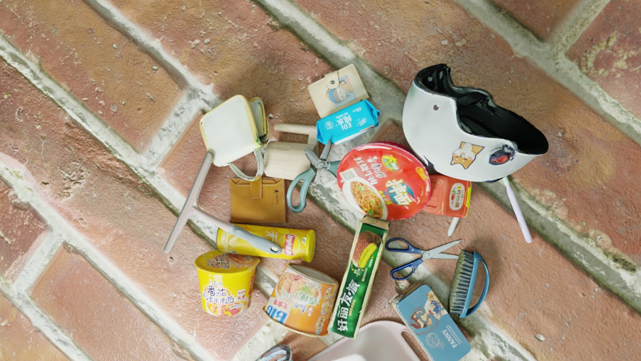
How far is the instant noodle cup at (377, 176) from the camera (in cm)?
94.1
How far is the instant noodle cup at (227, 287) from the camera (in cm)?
102.2
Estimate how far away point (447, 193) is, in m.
0.896
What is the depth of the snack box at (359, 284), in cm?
97.0
